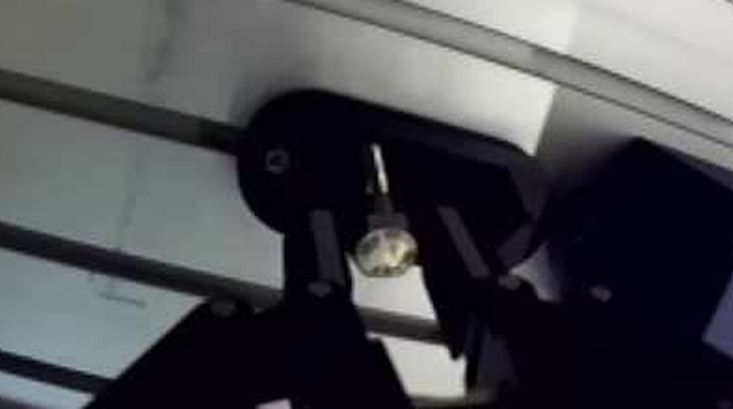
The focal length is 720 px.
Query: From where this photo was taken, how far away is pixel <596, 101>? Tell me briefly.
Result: In camera coordinates, pixel <596, 101> has a depth of 9.2 inches.
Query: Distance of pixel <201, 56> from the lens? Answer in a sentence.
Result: From the look of it, pixel <201, 56> is 8.0 inches from the camera.
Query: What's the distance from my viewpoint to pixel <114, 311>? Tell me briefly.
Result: The depth at pixel <114, 311> is 8.9 inches.
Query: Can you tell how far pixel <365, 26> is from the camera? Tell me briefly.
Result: The distance between the lens and pixel <365, 26> is 8.2 inches.
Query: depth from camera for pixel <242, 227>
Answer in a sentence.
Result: The distance between the camera and pixel <242, 227> comes out to 8.8 inches.
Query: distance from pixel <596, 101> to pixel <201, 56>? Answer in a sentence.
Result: Measured point to point, pixel <596, 101> and pixel <201, 56> are 5.1 inches apart.
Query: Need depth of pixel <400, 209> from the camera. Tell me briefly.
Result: The depth at pixel <400, 209> is 8.3 inches.
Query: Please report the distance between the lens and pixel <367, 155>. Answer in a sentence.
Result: The distance between the camera and pixel <367, 155> comes out to 8.2 inches.
